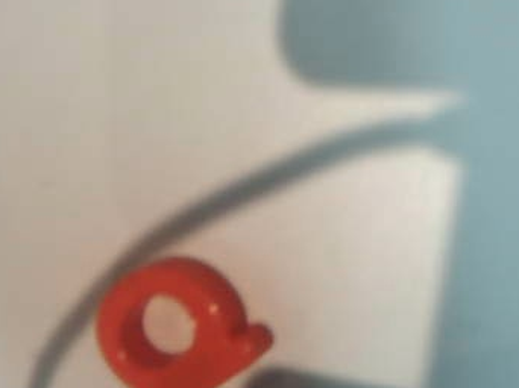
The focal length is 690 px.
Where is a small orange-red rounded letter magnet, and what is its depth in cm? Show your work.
Pixel: (228, 344)
Endpoints: (136, 270), (214, 387)
Size in the image = sqrt((214 - 136)^2 + (387 - 270)^2) = 141 px
True size: about 2.1 cm
Depth = focal length * true size / size in the image = 690 * 2.1 / 141 = 10.3 cm
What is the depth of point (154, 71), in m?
0.097
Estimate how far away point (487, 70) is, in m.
0.079
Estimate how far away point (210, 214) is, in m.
0.098
